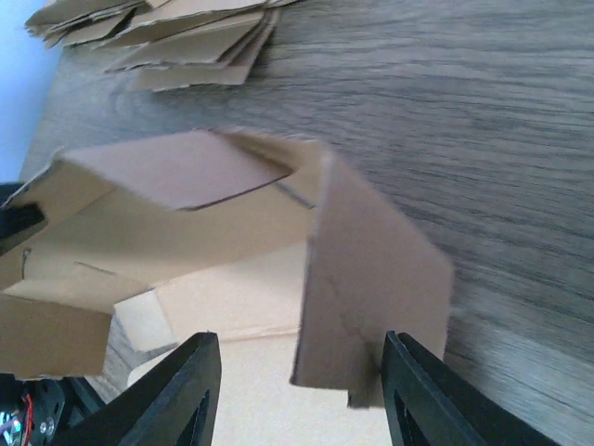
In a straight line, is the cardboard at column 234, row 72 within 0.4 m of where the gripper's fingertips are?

Yes.

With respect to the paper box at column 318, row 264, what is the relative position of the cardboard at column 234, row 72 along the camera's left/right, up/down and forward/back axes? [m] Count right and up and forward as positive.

(-0.053, +0.128, +0.192)

